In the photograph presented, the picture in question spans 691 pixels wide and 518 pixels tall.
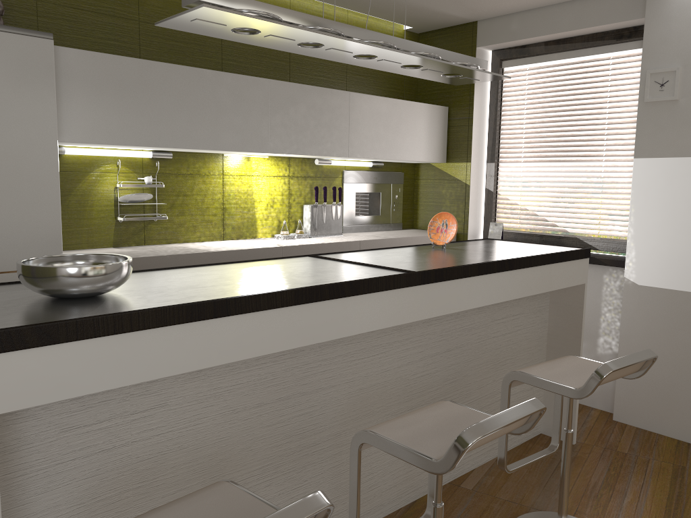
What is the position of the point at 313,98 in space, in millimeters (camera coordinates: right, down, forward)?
(-201, -1009, 3751)

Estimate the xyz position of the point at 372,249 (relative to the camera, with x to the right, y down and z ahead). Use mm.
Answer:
(136, -46, 3050)

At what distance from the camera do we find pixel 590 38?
3990mm

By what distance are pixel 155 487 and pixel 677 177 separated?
10.4 feet

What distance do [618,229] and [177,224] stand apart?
9.35 feet

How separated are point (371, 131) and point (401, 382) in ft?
6.76

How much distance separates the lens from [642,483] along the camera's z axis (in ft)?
9.83

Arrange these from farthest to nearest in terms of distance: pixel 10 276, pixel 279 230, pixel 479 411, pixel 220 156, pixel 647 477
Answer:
pixel 279 230 > pixel 220 156 > pixel 647 477 > pixel 10 276 > pixel 479 411

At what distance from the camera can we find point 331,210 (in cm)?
420

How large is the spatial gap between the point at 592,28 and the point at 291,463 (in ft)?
10.8

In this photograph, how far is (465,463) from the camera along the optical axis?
10.0 ft

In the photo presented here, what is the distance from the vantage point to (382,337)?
2.52m

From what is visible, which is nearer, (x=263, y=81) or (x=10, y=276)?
(x=10, y=276)

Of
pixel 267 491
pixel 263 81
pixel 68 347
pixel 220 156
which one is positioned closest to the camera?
pixel 68 347

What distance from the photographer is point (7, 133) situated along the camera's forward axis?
8.20ft

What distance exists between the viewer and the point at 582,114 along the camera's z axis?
411cm

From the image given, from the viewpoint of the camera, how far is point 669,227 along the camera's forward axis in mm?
3472

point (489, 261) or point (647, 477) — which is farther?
point (647, 477)

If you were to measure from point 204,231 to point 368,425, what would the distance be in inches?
69.4

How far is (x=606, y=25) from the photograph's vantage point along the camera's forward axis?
3.77 m

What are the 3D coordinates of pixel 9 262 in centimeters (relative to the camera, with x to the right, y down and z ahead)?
(-144, 1, 256)

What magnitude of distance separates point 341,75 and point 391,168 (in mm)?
863
